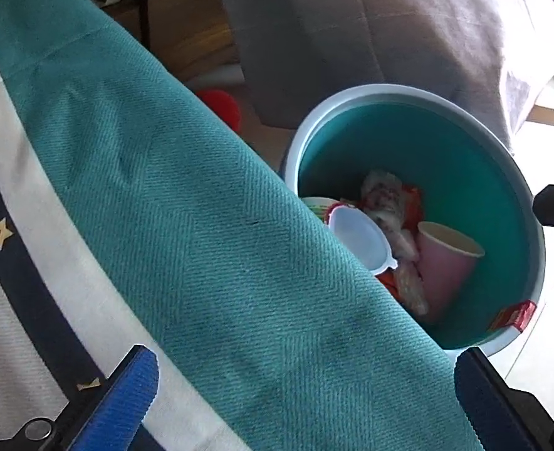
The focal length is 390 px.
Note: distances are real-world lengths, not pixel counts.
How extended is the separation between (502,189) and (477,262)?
0.074 meters

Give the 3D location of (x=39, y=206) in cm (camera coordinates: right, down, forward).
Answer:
(-11.4, -1.1, 16.0)

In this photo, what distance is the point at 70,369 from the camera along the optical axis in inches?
5.27

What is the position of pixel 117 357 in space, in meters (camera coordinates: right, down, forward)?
(-0.065, 0.052, 0.140)

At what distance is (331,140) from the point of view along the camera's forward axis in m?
0.330

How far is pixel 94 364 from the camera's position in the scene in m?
0.137

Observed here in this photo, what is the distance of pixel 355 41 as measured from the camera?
14.30 inches

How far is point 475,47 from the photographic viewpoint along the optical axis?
1.067ft

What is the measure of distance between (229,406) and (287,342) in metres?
0.036

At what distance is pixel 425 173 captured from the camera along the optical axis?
1.265 ft

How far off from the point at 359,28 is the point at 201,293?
0.323 meters

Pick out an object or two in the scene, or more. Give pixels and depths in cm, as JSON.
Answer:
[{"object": "teal tablecloth", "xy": [202, 217], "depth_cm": 17.3}, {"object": "pink paper cup", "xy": [444, 267], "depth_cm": 32.5}, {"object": "teal bin", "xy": [472, 173], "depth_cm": 34.1}, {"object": "white plastic lid", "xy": [359, 239], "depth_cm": 31.4}]

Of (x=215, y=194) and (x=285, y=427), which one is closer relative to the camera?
(x=285, y=427)

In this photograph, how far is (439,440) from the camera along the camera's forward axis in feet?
0.478

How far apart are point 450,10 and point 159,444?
0.434 m

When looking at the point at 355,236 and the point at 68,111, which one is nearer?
the point at 68,111

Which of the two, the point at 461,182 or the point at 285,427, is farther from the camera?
the point at 461,182

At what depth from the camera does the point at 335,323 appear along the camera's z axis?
163mm
